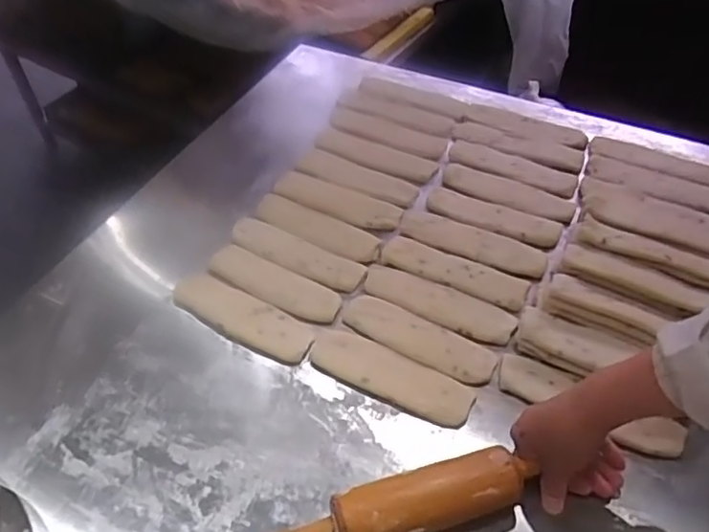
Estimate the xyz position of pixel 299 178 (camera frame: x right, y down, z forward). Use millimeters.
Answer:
(-82, -130, 892)

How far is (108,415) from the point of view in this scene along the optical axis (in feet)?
2.081

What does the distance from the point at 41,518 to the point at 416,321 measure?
42.8 centimetres

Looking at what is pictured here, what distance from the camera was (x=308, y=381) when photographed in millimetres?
661

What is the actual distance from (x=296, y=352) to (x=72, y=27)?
1.448 m

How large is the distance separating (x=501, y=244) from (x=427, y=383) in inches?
9.39

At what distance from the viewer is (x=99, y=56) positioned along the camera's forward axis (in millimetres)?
1711

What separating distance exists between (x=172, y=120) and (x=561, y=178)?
1256 mm

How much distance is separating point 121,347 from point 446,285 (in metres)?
0.391

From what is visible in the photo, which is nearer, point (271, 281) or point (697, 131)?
point (271, 281)

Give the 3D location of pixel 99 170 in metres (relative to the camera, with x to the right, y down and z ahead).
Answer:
(-0.880, -0.329, 2.082)

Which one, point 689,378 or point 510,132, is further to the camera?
point 510,132

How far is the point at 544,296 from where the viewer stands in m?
0.704

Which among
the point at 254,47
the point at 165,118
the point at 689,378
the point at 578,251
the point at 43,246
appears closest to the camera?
the point at 689,378

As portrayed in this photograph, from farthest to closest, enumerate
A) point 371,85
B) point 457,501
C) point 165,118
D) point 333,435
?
point 165,118
point 371,85
point 333,435
point 457,501

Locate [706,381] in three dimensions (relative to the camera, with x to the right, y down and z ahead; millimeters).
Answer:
(241, 79, 412)

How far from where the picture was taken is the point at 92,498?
0.578 meters

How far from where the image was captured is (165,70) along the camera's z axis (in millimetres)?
1621

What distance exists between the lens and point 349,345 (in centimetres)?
68.8

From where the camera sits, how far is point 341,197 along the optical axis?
0.858 m

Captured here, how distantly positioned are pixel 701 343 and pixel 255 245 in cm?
54.1

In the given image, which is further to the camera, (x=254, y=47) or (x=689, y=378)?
(x=254, y=47)

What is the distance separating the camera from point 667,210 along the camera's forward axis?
32.40 inches
